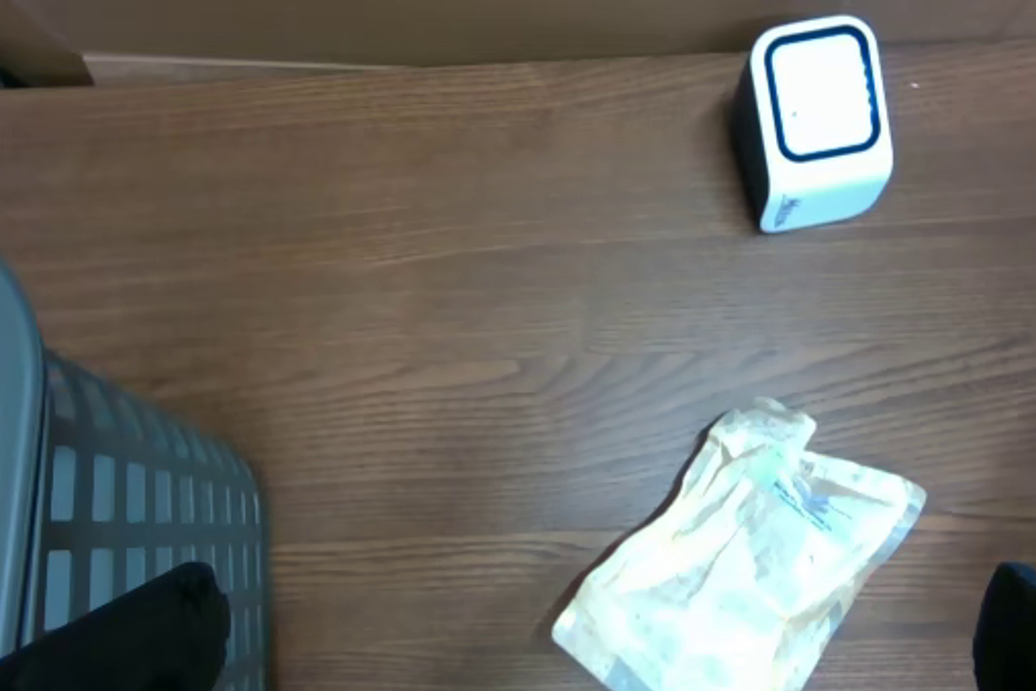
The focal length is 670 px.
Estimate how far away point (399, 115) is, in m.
0.54
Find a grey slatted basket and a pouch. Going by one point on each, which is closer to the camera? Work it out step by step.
Grey slatted basket: pixel (29, 512), depth ≈ 19.4 cm
Pouch: pixel (744, 579), depth ≈ 42.4 cm
Depths: 19.4 < 42.4
Closer to the camera: grey slatted basket
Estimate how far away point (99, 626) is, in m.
0.07
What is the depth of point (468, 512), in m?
0.47
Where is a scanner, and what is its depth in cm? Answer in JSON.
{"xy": [818, 113], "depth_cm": 45.1}
